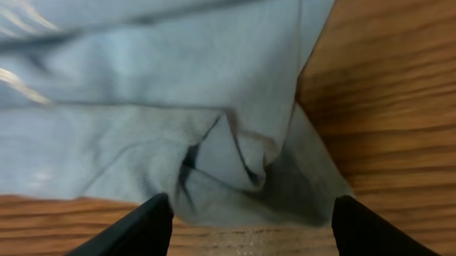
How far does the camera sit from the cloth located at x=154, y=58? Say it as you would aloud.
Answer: Twelve centimetres
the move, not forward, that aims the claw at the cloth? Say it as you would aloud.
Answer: Five centimetres left / four centimetres up
